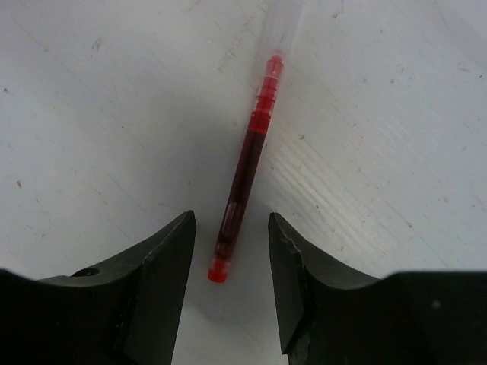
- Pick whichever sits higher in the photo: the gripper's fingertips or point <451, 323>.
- The gripper's fingertips are higher in the photo.
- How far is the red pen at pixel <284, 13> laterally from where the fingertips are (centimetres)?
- Just about 2.6 cm right.
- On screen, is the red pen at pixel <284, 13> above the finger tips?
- Yes.
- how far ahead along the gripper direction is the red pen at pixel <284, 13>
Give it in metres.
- Around 0.077 m to go.
